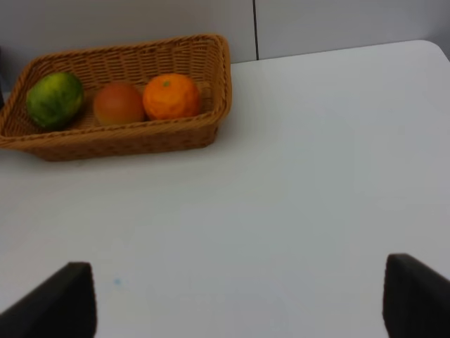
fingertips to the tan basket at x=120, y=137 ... 413 millimeters.
